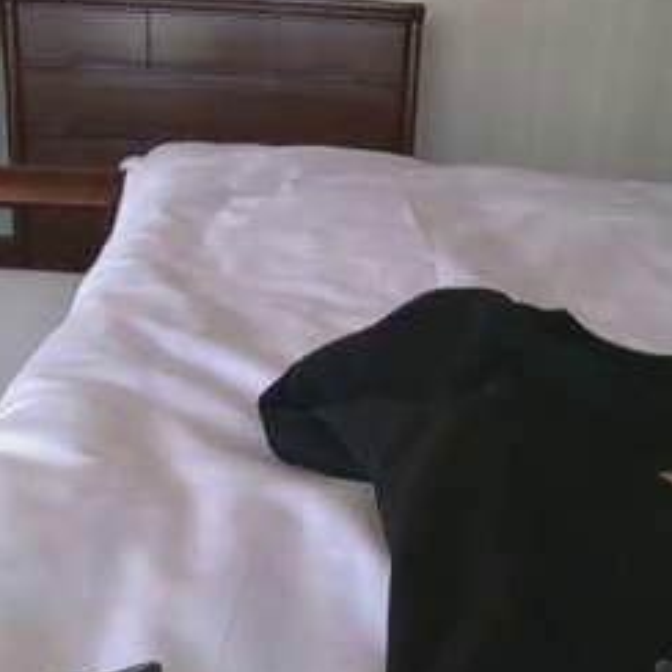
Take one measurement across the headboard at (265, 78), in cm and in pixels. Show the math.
Physical span ~ 112.8 cm
Edge pixels: (10, 73), (417, 82)
Span in pixels = sqrt((417 - 10)**2 + (82 - 73)**2) = 407 px
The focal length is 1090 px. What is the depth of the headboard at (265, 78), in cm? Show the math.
Distance = focal length * physical span / span in pixels = 1090 * 112.8 / 407 = 302.1 cm
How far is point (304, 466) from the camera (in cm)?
52.7
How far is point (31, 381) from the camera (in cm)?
64.4
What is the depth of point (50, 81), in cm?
298.5
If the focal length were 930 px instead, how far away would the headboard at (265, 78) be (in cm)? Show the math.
Distance = focal length * physical span / span in pixels = 930 * 112.8 / 407 = 257.7 cm
